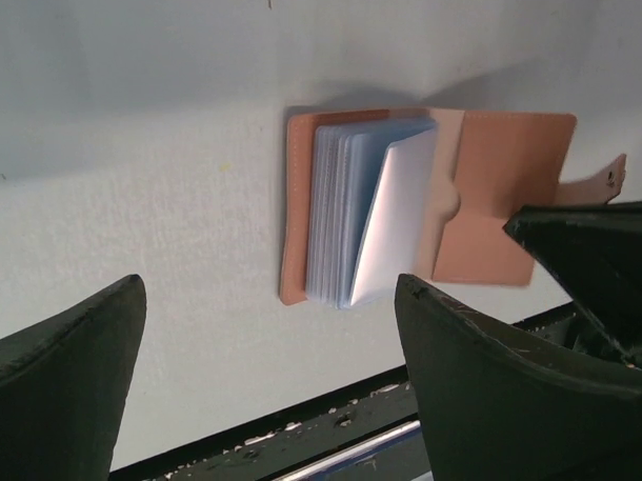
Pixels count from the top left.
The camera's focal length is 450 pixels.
Locate the cards @ (373, 213) first; is the flat brown cover @ (499, 202) on its left or right side in the image?
Right

Is 4.7 cm of forward travel enough to carry the fingertips beyond the point where they line up with the flat brown cover @ (499, 202)? Return a boolean.
False

